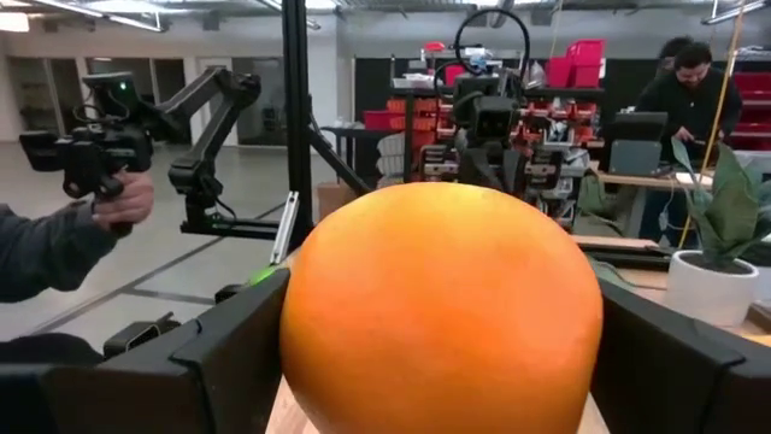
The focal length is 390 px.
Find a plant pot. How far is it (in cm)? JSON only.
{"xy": [711, 294], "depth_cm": 51.7}
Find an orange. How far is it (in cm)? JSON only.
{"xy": [442, 315], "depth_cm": 6.9}
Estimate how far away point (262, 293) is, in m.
0.087
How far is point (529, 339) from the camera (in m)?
0.068
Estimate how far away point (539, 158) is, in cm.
50.5
